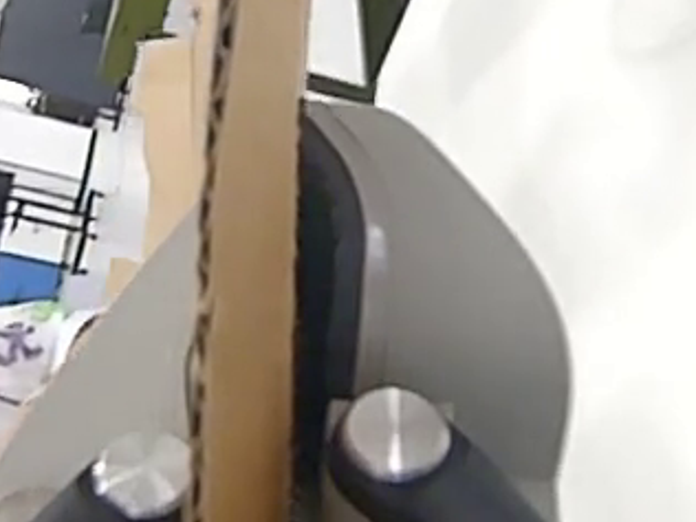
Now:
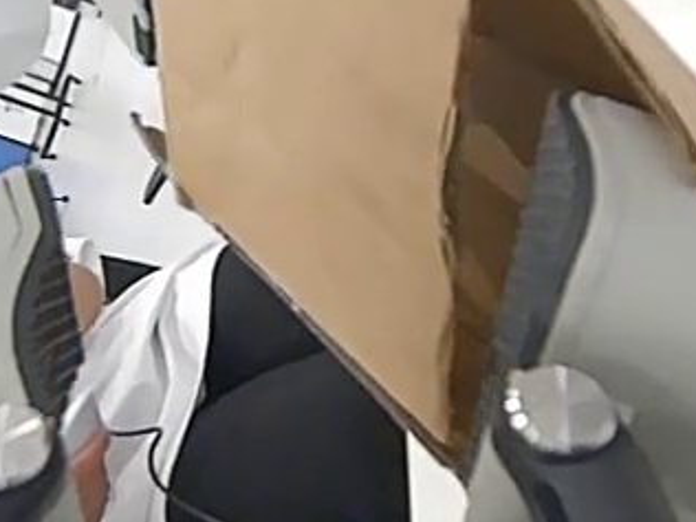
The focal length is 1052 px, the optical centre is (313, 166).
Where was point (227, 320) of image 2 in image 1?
hidden
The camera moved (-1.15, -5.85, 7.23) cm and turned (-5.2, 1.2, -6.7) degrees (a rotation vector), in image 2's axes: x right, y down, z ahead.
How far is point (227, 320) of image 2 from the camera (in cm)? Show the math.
Same point in image 1: hidden, so can't triangulate
Depth ≈ 90.9 cm
